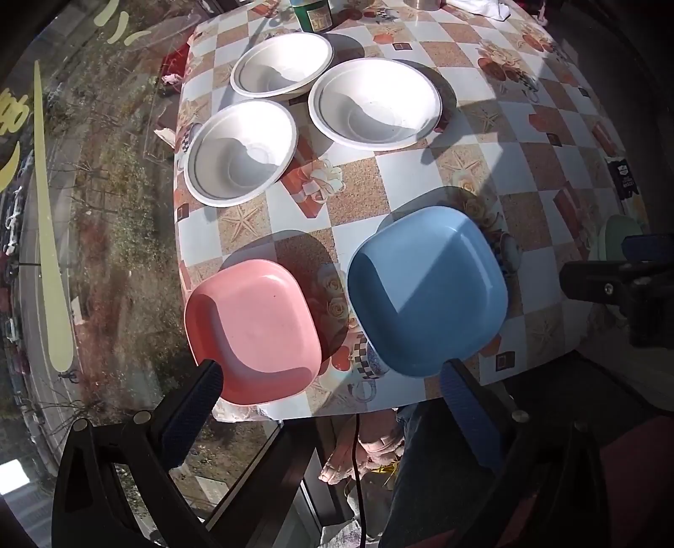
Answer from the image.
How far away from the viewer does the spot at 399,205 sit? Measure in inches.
9.8 in
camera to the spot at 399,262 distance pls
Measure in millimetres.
248 mm
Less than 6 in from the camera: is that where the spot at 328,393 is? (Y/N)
N
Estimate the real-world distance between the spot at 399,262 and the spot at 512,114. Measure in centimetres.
25.7 cm
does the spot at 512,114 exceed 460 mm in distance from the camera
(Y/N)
N
